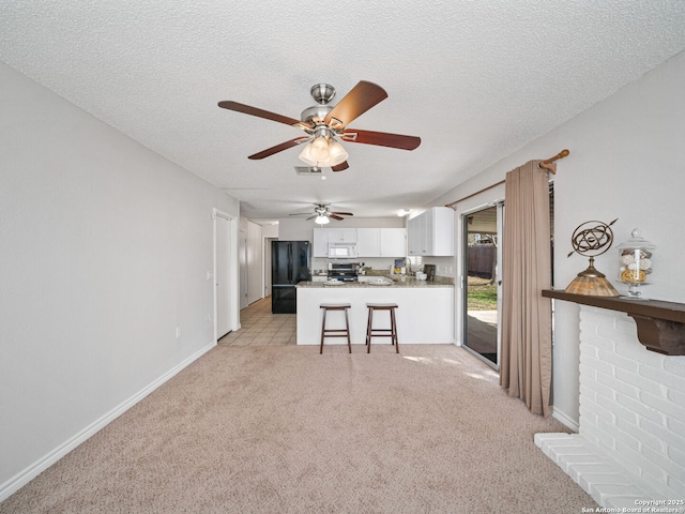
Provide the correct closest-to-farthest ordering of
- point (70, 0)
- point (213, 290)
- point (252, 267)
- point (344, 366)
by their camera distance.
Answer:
1. point (70, 0)
2. point (344, 366)
3. point (213, 290)
4. point (252, 267)

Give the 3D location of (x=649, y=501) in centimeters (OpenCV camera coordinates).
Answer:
(156, 124, 146)

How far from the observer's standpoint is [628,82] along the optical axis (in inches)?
67.5

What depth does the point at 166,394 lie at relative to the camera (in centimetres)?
270

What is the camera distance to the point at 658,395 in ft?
5.02

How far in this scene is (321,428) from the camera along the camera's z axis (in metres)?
2.16

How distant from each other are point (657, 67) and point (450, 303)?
3.27 meters

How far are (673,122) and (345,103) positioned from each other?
1.74 metres

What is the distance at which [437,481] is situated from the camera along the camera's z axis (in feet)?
5.42

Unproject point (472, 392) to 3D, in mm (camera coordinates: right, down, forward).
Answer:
(1246, 1297, 2748)

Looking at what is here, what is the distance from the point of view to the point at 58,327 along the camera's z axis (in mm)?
1833

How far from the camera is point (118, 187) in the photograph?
2.35 m

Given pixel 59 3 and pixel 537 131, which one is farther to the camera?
pixel 537 131

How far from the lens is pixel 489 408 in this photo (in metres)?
2.45

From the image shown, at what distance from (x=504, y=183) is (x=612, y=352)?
6.03 ft

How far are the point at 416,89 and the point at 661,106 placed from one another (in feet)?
4.32

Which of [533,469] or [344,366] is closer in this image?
[533,469]

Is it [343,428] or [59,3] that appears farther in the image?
[343,428]

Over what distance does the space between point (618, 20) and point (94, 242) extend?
10.8 feet

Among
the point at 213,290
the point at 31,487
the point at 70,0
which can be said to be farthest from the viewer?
the point at 213,290

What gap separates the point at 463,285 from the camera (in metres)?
4.14

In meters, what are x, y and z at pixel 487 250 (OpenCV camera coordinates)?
(1.84, -0.09, 3.64)

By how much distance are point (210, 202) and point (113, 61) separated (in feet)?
8.38
